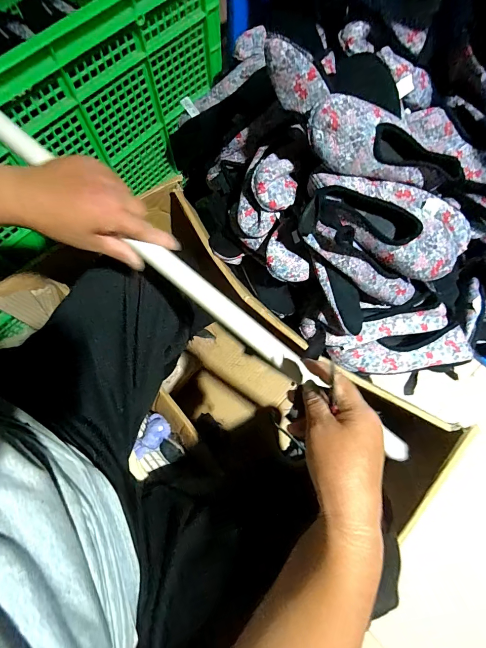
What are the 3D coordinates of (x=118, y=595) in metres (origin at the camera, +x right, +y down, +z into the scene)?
(-0.121, 0.263, 0.312)

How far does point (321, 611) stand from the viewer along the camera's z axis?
22.3cm

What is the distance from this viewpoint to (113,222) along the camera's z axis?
312 mm

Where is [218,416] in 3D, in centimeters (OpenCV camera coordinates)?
(-6.0, 22.7, 78.5)

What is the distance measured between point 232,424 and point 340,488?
56.3cm

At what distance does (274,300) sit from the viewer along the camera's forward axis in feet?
2.356

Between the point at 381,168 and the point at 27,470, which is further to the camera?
the point at 381,168

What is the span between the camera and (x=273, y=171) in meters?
0.512

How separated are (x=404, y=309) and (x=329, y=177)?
26.4cm

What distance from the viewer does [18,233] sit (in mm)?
605

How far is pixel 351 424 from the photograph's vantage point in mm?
262

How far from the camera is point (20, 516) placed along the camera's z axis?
25.2cm

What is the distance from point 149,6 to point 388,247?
55.6 cm

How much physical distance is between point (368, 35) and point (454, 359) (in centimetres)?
57.3

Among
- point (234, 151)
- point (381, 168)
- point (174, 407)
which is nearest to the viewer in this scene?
point (381, 168)

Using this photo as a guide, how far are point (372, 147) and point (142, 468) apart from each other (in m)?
0.589

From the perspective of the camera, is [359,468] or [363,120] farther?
[363,120]

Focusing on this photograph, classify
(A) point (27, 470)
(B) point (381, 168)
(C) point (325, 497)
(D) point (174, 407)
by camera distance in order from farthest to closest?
1. (D) point (174, 407)
2. (B) point (381, 168)
3. (A) point (27, 470)
4. (C) point (325, 497)

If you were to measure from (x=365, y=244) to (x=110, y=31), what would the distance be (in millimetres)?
529

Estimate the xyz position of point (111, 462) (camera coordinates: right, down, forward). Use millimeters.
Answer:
(-166, 175, 406)

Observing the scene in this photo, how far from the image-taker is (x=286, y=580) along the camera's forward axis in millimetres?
253

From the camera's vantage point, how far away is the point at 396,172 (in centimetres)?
48.6

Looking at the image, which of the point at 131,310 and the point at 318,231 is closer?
the point at 131,310
